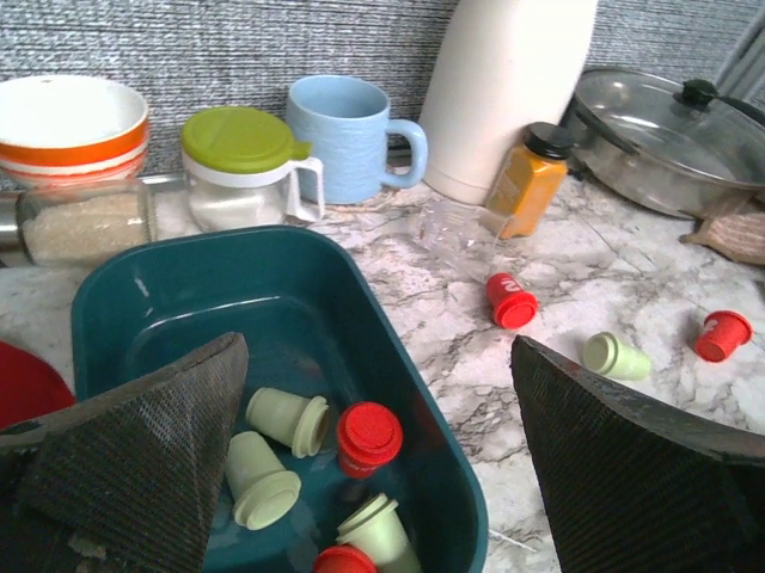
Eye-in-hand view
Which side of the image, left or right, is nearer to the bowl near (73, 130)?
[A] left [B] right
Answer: A
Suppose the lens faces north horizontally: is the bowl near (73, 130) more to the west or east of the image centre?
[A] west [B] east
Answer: A
